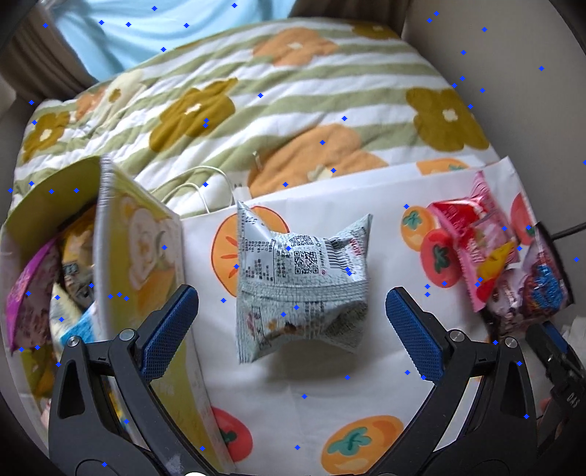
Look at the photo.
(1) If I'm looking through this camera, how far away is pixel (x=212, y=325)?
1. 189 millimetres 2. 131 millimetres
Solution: 1
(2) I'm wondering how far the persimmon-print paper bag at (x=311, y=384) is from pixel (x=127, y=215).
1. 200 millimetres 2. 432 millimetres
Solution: 1
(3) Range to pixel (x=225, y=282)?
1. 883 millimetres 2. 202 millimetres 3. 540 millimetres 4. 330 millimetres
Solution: 2
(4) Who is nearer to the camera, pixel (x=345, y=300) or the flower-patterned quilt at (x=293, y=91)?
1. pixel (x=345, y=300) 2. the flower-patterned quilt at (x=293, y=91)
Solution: 1
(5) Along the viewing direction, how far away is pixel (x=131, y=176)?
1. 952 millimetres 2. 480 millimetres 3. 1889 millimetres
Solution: 2
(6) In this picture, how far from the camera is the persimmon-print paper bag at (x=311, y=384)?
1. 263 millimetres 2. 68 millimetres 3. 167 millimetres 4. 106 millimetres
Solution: 3
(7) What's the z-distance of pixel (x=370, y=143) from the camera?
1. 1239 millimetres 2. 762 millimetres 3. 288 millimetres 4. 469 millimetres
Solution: 4
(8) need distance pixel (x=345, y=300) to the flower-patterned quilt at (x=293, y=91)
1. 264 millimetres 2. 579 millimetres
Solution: 2
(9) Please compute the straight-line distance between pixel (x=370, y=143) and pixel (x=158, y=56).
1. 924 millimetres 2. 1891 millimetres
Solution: 1
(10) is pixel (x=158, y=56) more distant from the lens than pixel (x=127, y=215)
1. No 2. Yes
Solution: 2
